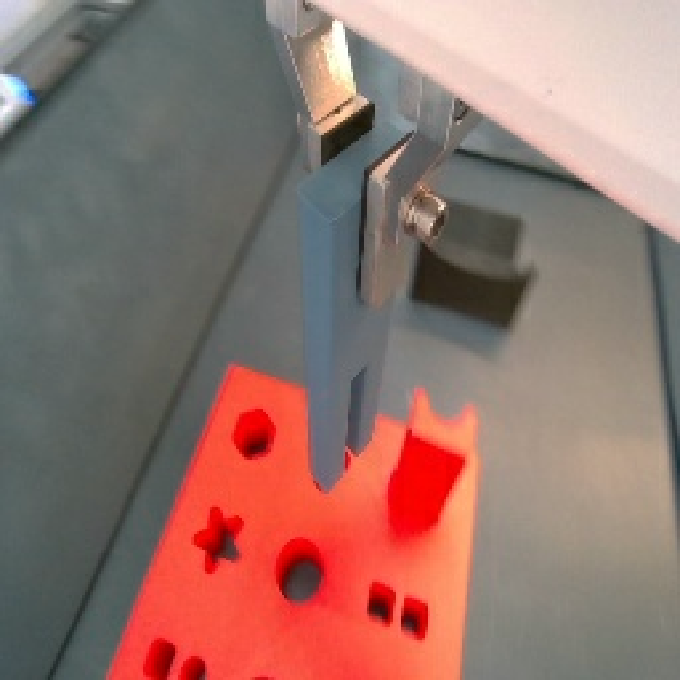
Input: Which object lies further away from the lens, the spot at pixel (70, 197) or the spot at pixel (455, 208)?
Output: The spot at pixel (455, 208).
Input: Which object lies further away from the lens, the spot at pixel (65, 336) or the spot at pixel (272, 341)?
Output: The spot at pixel (272, 341).
Input: Which is nearest the camera out of the spot at pixel (115, 572) and the spot at pixel (277, 636)?
Output: The spot at pixel (277, 636).
Input: How far back from the lens is the spot at pixel (567, 654)?
Output: 33.0 cm.
Input: How far is it from the spot at pixel (115, 572) over to the spot at pixel (455, 208)?
Output: 46.1 cm.
Input: Between the spot at pixel (567, 654) and the spot at pixel (70, 197), what's the distance?
Output: 51.5 cm.
